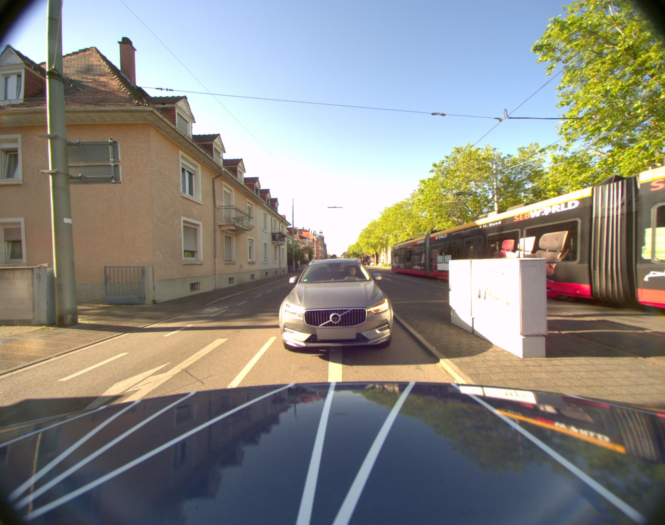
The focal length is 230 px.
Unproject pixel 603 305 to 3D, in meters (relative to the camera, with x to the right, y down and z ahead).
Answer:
(6.83, 1.02, 5.91)

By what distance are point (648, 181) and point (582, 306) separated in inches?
140

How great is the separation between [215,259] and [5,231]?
775 cm

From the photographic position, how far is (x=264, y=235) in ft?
78.5

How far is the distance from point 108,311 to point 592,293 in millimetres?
15188

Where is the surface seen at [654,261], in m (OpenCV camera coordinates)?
(6.83, -0.08, 4.98)

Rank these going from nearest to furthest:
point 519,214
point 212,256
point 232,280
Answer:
point 519,214 < point 212,256 < point 232,280

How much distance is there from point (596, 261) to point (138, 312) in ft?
46.0

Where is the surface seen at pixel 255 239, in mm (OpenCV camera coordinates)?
(-7094, -2298, 21262)

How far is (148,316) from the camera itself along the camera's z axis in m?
7.84

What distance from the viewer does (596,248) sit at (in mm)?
6064

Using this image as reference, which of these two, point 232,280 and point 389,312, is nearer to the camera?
point 389,312

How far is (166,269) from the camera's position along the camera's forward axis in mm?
10041

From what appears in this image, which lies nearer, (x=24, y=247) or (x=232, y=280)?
(x=24, y=247)

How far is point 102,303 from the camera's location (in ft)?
30.4

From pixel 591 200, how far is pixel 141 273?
1457 centimetres

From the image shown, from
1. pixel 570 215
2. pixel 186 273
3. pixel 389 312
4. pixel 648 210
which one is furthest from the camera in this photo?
pixel 186 273

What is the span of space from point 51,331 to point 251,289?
924cm

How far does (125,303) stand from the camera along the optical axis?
8883 millimetres

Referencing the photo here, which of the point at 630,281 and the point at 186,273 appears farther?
the point at 186,273

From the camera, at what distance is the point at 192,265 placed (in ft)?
38.4

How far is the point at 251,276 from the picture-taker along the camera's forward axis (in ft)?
64.8

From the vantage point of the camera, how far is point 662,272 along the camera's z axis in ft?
16.1
